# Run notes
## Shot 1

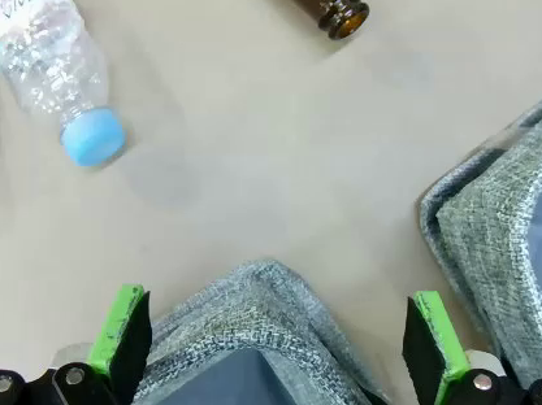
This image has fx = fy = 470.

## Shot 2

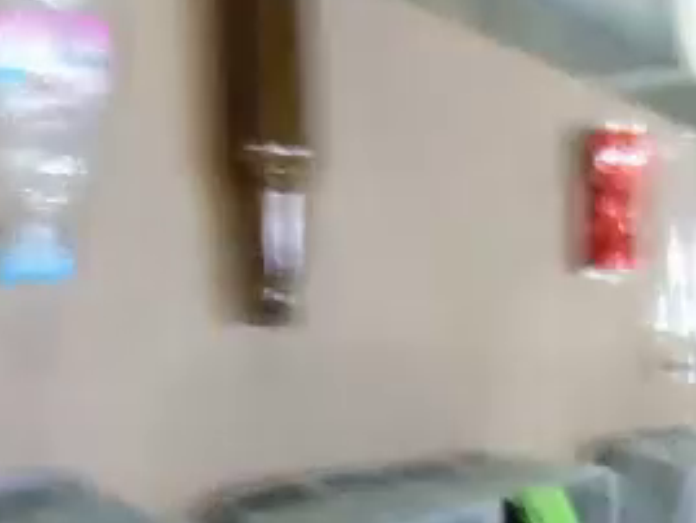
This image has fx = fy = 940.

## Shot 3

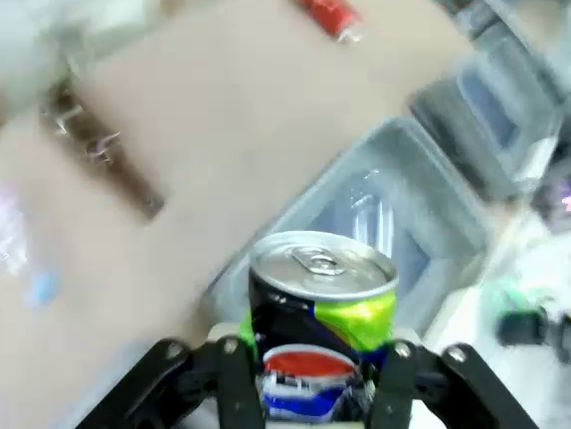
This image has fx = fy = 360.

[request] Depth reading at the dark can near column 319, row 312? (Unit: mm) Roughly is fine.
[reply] Close to 106 millimeters.
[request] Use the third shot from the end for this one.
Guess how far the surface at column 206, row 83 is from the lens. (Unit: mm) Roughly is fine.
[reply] That's 256 millimeters.
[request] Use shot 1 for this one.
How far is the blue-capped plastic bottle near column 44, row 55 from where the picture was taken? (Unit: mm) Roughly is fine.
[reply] About 229 millimeters.
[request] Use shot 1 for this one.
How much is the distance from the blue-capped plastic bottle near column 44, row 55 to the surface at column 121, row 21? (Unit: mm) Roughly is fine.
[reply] 57 millimeters or so.
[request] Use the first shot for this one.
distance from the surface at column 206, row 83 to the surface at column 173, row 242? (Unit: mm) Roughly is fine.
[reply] Roughly 90 millimeters in a straight line.
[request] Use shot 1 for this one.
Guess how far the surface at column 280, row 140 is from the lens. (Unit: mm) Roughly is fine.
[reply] I'd say 250 millimeters.
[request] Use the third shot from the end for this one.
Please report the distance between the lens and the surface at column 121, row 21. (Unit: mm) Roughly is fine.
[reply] That's 264 millimeters.
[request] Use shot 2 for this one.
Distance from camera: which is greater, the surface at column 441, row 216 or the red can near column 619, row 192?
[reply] Looks like the red can near column 619, row 192.
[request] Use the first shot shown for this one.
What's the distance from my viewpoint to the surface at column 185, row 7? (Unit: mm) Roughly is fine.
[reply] Roughly 261 millimeters.
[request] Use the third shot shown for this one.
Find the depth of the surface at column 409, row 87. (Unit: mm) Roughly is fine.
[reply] I'd estimate 566 millimeters.
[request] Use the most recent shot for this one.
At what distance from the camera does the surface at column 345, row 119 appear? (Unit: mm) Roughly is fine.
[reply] Roughly 503 millimeters from the viewpoint.
